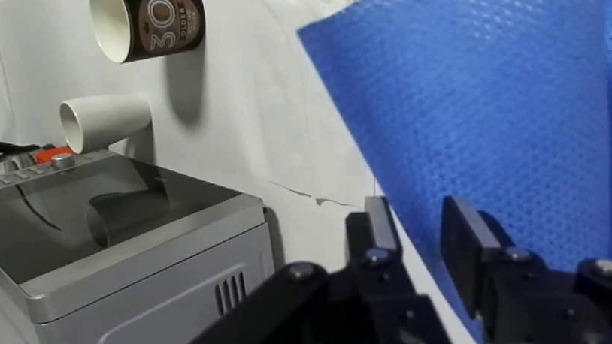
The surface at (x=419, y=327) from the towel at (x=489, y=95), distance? Approx. 11.2cm
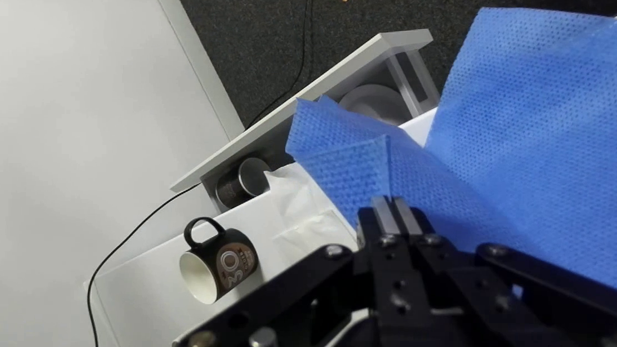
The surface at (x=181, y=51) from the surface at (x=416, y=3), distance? Approx. 108.2cm
